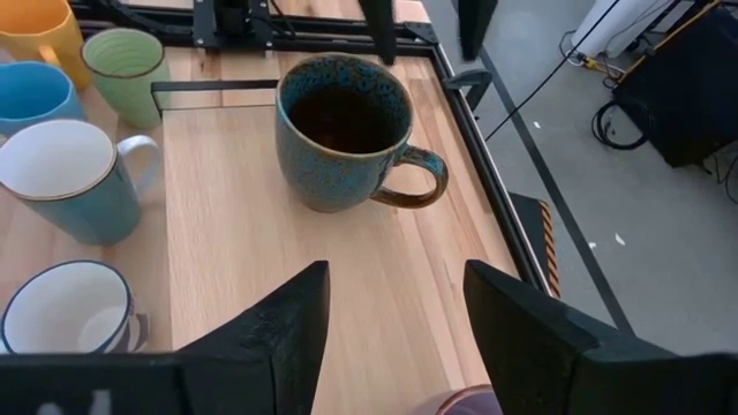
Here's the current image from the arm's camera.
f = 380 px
Prompt: What would you say the width of the pale green ribbed ceramic mug at pixel column 123, row 59 is?
Response: Roughly 85 mm.

Prompt: Out of the pale green ribbed ceramic mug at pixel column 123, row 59 and the dark mug at pixel column 344, row 105, which is closer in?
Response: The dark mug.

